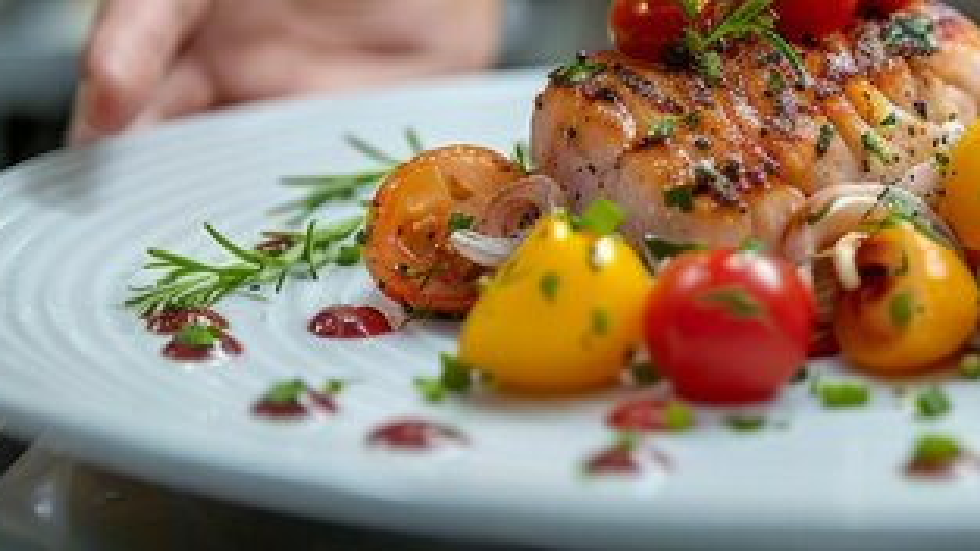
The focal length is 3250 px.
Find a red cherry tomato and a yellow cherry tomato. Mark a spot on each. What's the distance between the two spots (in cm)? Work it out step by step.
Red cherry tomato: at (727, 324), depth ≈ 56.3 cm
Yellow cherry tomato: at (558, 311), depth ≈ 57.1 cm
Difference across the image ≈ 3.0 cm
Depth difference = 57.1 - 56.3 = 0.8 cm
Straight-line distance = √(difference across the image² + depth difference²) = √(3.0² + 0.8²) = 3.1 cm
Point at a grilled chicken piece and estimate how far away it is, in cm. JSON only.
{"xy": [762, 126], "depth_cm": 65.1}
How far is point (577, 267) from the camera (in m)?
0.580
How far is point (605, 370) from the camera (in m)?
0.576
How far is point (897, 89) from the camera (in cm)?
67.6
